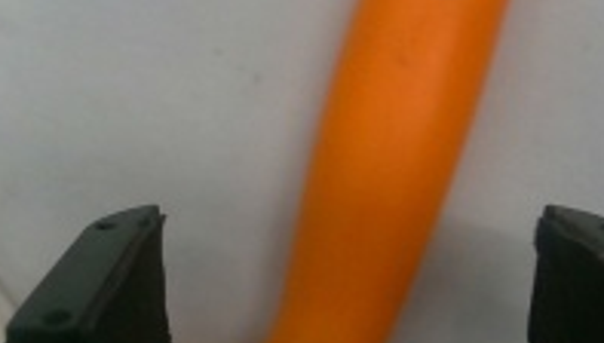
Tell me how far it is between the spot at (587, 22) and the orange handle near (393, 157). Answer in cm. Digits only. 4.7
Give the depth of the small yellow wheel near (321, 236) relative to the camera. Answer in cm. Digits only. not found
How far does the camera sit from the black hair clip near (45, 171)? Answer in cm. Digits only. no black hair clip visible
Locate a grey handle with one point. grey handle not found
